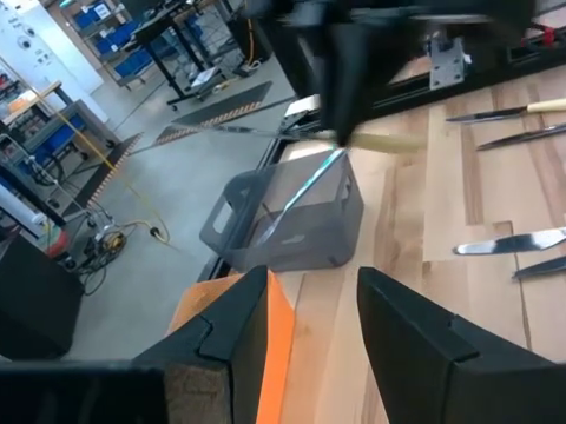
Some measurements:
gripper pushed 0.21 m where it points... still short of the grey bin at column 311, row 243? Yes or no?
yes
tool tip to the green-handled knife at column 539, row 240, distance please
Report lengths in m.
That's about 0.343 m.
